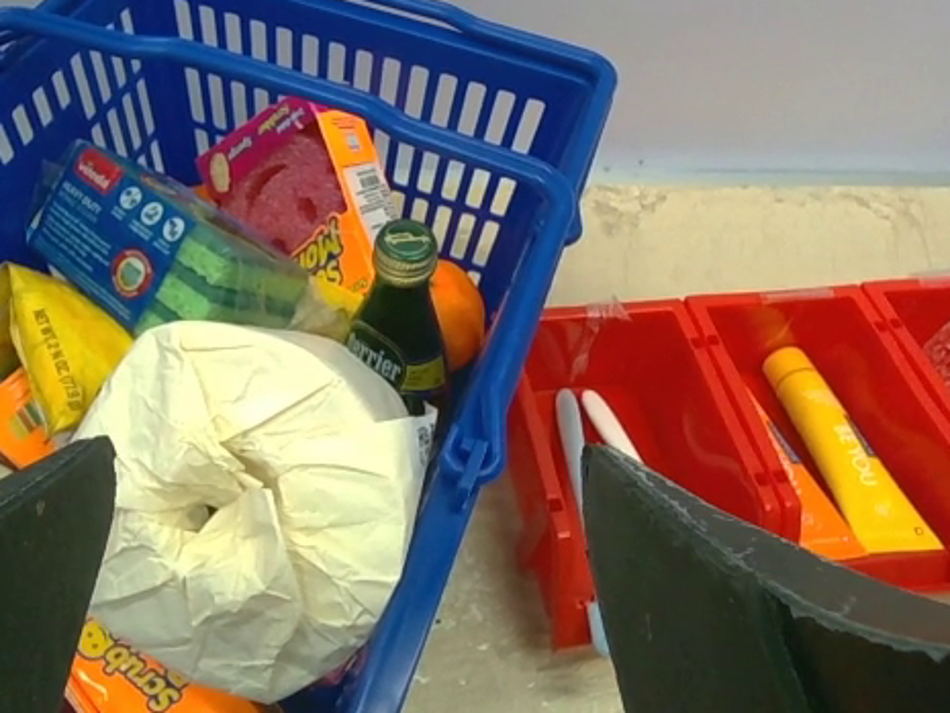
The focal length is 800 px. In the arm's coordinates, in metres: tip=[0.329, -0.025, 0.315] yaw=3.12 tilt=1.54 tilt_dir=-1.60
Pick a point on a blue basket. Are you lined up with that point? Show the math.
Blue basket: at (519, 287)
Spot straight below the gripper: (340, 652)
Error right in the picture ≈ 0.063 m
Error up in the picture ≈ 0.126 m
Picture right, in the arm's axes = (cos(yaw), sin(yaw)) = (cos(3.12), sin(3.12)) = (-1.000, 0.022)
Picture up, in the arm's axes = (-sin(yaw), cos(yaw)) = (-0.022, -1.000)
Move = error right · picture right + error up · picture up = 0.063 · (-1.000, 0.022) + 0.126 · (-0.022, -1.000) = (-0.066, -0.125) m
New position = tip + move = (0.329, -0.025) + (-0.066, -0.125) = (0.263, -0.150) m
Length of the move = √((-0.066)² + (-0.125)²) = 0.141 m
Lined up (within 0.02 m)? 0.141 ≥ 0.02, so no
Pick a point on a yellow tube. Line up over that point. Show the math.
Yellow tube: at (836, 450)
Spot straight below the gripper: (340, 652)
Error right in the picture ≈ 0.288 m
Error up in the picture ≈ 0.164 m
Picture right, in the arm's axes = (cos(yaw), sin(yaw)) = (cos(3.12), sin(3.12)) = (-1.000, 0.022)
Picture up, in the arm's axes = (-sin(yaw), cos(yaw)) = (-0.022, -1.000)
Move = error right · picture right + error up · picture up = 0.288 · (-1.000, 0.022) + 0.164 · (-0.022, -1.000) = (-0.292, -0.158) m
New position = tip + move = (0.329, -0.025) + (-0.292, -0.158) = (0.037, -0.183) m
Length of the move = √((-0.292)² + (-0.158)²) = 0.332 m
Lined up already (within 0.02 m)? 0.332 ≥ 0.02, so no
